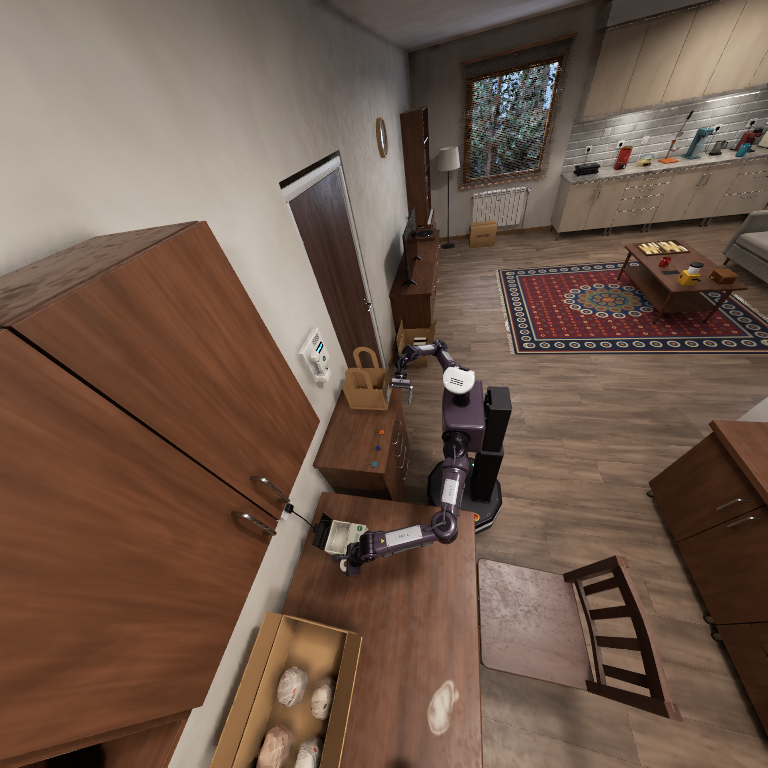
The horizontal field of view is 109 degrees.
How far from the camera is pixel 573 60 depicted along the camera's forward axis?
12.372ft

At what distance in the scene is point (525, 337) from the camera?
129.28 inches

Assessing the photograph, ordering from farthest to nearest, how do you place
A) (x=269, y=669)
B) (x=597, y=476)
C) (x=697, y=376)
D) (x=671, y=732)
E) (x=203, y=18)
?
(x=697, y=376), (x=597, y=476), (x=671, y=732), (x=269, y=669), (x=203, y=18)

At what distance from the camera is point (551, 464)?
86.71 inches

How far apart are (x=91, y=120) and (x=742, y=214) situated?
7936 mm

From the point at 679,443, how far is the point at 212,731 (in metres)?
3.263

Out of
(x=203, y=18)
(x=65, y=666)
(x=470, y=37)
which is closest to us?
(x=65, y=666)

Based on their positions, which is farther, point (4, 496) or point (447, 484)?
point (447, 484)

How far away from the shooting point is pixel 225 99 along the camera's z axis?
2.944ft

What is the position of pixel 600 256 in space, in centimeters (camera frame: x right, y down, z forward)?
(344.6, -202.9, 428.8)

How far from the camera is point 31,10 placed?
1.601 ft

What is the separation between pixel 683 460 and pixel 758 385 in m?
1.754

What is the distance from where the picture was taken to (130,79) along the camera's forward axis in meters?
0.637

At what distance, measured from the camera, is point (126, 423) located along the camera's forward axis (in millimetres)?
390

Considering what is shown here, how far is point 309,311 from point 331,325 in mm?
295

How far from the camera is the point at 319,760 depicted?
86.6cm

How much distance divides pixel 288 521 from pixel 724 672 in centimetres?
232.2

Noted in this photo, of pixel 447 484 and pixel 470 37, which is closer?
pixel 447 484

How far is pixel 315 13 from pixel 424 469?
296.1 centimetres

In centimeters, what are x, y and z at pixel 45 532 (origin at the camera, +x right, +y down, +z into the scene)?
(-39.5, 17.3, 31.4)

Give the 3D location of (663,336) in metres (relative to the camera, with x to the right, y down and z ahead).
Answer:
(3.043, -0.517, 2.933)

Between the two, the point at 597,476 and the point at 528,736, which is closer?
the point at 528,736

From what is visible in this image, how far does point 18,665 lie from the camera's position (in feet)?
0.974
